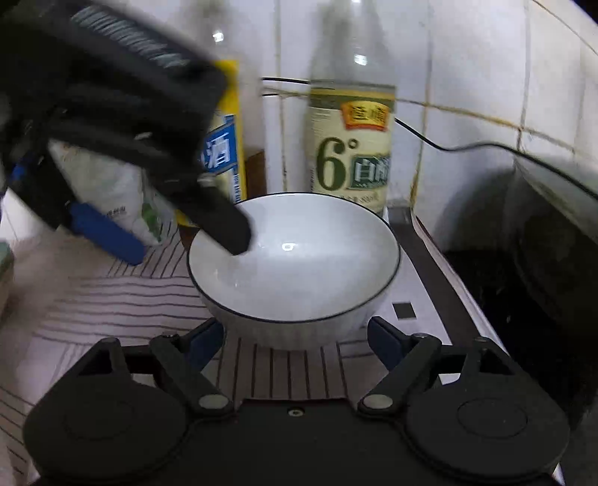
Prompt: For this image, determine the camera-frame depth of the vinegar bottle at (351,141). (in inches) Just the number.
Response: 7

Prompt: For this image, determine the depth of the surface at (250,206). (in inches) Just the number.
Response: 8

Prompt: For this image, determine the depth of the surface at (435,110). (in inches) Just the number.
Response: 9

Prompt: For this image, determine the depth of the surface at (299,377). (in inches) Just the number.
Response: 6

